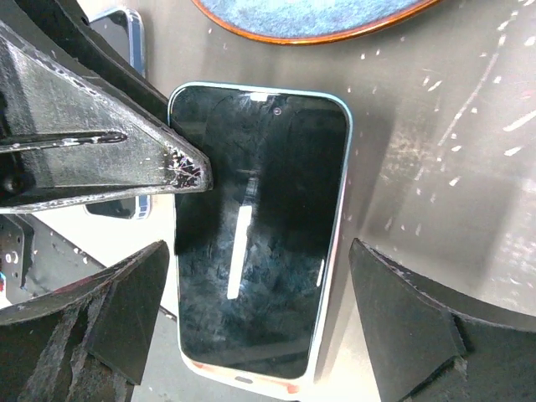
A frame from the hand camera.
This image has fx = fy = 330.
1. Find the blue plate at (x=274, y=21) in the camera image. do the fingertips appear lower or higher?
Lower.
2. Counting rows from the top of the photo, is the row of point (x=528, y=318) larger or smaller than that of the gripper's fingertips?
Larger.
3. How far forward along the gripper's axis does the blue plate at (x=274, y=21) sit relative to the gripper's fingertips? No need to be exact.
About 8 centimeters.
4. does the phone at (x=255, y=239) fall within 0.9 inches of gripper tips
Yep.
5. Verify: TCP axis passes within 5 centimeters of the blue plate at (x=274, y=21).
Nope.
